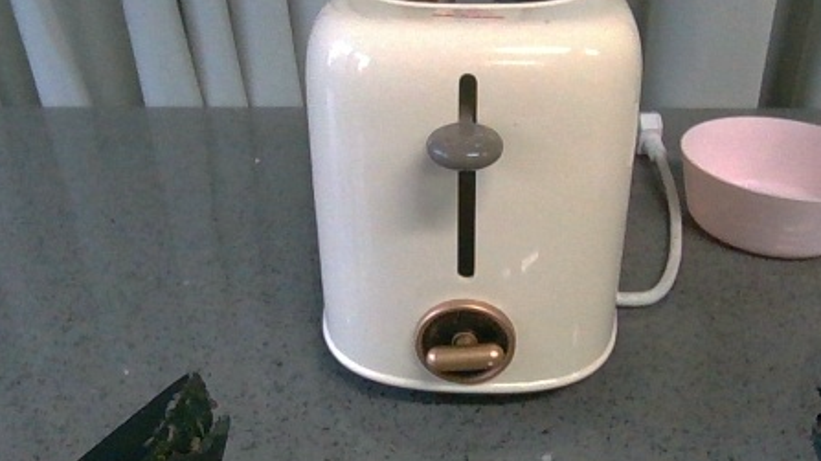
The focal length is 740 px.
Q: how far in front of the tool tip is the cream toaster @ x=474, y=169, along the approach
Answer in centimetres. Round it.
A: 13 centimetres
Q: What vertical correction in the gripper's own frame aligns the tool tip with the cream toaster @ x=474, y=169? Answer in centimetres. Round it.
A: down: 3 centimetres
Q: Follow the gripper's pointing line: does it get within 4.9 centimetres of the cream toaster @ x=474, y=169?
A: yes
